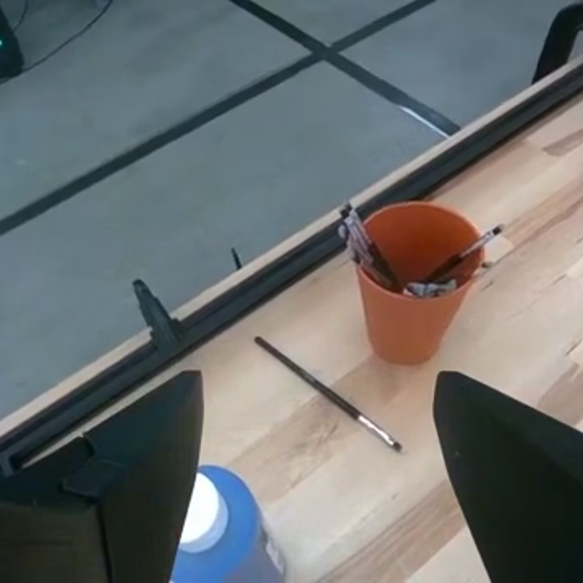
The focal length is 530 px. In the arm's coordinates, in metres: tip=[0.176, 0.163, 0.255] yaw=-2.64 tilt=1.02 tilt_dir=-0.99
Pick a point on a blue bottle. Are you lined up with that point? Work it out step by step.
Blue bottle: at (225, 549)
Going straight down, the gripper lands: below the picture
Error right in the picture ≈ -0.050 m
Error up in the picture ≈ -0.001 m
Picture right, in the arm's axes = (cos(yaw), sin(yaw)) = (cos(-2.64), sin(-2.64)) = (-0.877, -0.481)
Picture up, in the arm's axes = (-sin(yaw), cos(yaw)) = (0.481, -0.877)
Move = error right · picture right + error up · picture up = -0.050 · (-0.877, -0.481) + (-0.001) · (0.481, -0.877) = (0.043, 0.025) m
Target = tip + move = (0.176, 0.163) + (0.043, 0.025) = (0.219, 0.188) m
Distance to move = √(0.043² + 0.025²) = 0.050 m
Lined up (within 0.02 m)? 0.050 ≥ 0.02, so no
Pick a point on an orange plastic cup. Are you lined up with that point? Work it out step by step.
Orange plastic cup: at (420, 232)
Going straight down, the gripper lands: below the picture
Error right in the picture ≈ 0.065 m
Error up in the picture ≈ 0.210 m
Picture right, in the arm's axes = (cos(yaw), sin(yaw)) = (cos(-2.64), sin(-2.64)) = (-0.877, -0.481)
Picture up, in the arm's axes = (-sin(yaw), cos(yaw)) = (0.481, -0.877)
Move = error right · picture right + error up · picture up = 0.065 · (-0.877, -0.481) + 0.210 · (0.481, -0.877) = (0.044, -0.215) m
Target = tip + move = (0.176, 0.163) + (0.044, -0.215) = (0.220, -0.052) m
Distance to move = √(0.044² + (-0.215)²) = 0.219 m
Lined up (within 0.02 m)? 0.219 ≥ 0.02, so no
